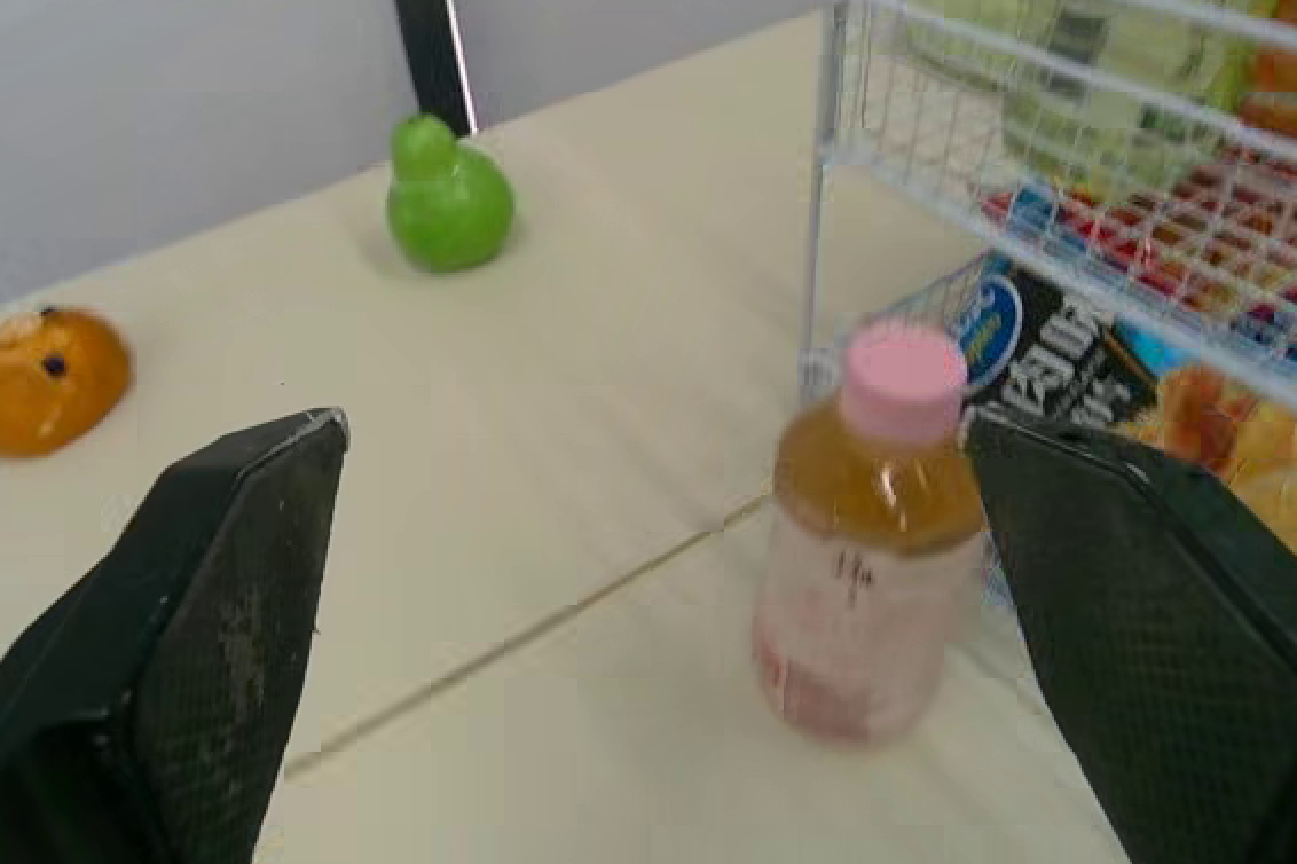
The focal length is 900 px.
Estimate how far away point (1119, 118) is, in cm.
25.0
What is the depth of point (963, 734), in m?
0.295
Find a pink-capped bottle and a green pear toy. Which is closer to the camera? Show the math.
Pink-capped bottle: at (881, 519), depth ≈ 22.9 cm
Green pear toy: at (452, 205), depth ≈ 49.9 cm
Comparison: 22.9 < 49.9
Answer: pink-capped bottle
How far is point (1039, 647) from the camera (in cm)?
8.7
